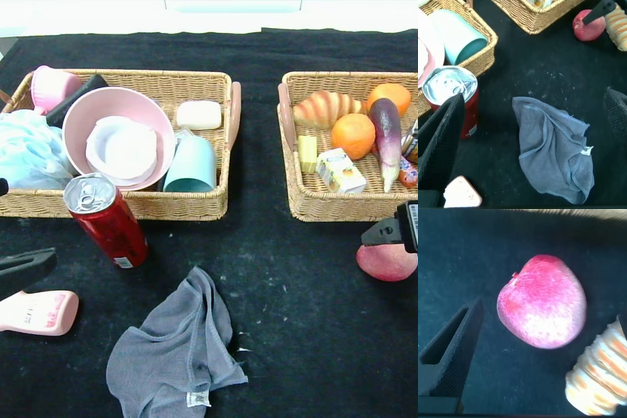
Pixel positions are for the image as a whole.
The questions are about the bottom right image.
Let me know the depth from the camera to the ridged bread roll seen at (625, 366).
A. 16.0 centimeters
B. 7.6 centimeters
A
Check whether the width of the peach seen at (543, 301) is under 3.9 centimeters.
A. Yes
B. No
B
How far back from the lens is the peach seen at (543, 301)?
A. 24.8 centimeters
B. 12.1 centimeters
B
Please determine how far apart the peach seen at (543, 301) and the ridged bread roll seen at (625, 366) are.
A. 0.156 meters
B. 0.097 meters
B
